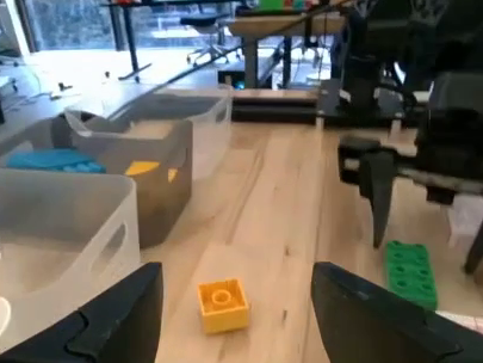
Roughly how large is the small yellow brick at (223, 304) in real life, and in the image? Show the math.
True span ~ 3.7 cm
Opposite edges: (220, 281), (227, 330)
Apparent span = sqrt((227 - 220)**2 + (330 - 281)**2) = 49 px
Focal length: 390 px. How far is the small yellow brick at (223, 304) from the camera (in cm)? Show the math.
Distance from the camera = focal length * true span / apparent span = 390 * 3.7 / 49 = 29.4 cm
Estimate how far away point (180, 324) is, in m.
0.285
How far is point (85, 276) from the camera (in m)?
0.239
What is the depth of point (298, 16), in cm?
171.4
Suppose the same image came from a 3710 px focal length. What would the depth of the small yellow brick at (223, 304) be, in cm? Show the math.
Distance from the camera = focal length * true span / apparent span = 3710 * 3.7 / 49 = 280.1 cm
